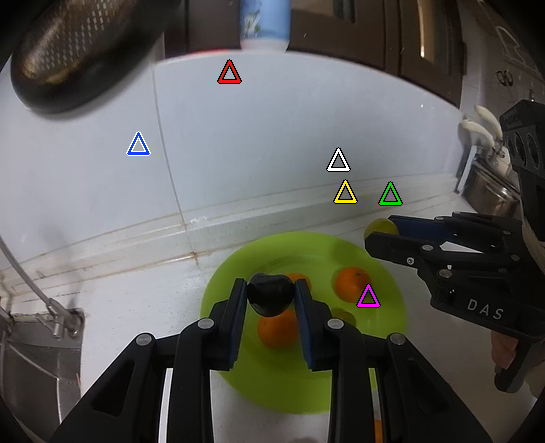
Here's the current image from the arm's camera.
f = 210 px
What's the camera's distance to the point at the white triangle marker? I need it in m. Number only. 0.27
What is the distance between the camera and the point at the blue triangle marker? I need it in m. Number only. 0.17
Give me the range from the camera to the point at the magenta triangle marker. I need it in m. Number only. 0.21
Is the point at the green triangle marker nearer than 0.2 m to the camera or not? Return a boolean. false
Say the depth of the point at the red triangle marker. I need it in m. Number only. 0.16
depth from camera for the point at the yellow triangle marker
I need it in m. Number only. 0.31
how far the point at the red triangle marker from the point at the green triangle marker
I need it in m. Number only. 0.33
